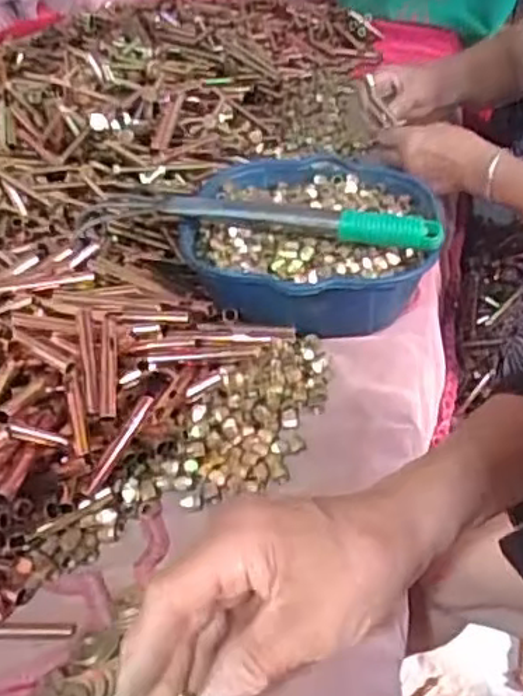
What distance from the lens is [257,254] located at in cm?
68.2

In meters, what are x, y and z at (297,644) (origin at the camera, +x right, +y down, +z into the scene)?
(0.016, 0.126, 0.341)

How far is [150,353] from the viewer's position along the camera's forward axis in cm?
61.1

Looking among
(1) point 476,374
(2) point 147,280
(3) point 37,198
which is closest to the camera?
(2) point 147,280

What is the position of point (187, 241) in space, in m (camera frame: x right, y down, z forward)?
(-0.065, -0.094, 0.696)

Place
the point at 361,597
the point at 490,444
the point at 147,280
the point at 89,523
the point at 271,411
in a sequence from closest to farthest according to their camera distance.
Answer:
1. the point at 361,597
2. the point at 490,444
3. the point at 89,523
4. the point at 271,411
5. the point at 147,280

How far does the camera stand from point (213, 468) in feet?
1.91

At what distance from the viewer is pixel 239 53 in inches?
45.63

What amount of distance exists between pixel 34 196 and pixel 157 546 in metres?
0.44

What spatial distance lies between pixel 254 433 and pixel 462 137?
0.45 metres

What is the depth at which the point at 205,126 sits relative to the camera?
36.39 inches

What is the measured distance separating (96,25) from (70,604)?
105.2cm

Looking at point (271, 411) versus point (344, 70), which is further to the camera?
point (344, 70)

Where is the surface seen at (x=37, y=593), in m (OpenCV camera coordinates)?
(-0.143, 0.156, 0.520)

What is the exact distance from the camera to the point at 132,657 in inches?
13.16

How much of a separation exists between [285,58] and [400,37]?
0.24 m

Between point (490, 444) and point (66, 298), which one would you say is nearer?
point (490, 444)

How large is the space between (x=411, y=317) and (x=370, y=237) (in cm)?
9.6

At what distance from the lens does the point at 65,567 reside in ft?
1.75

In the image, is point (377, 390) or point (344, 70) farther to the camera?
point (344, 70)

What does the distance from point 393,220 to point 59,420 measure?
30.9 centimetres

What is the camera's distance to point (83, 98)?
89.8 cm

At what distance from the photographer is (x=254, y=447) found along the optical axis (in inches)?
23.27
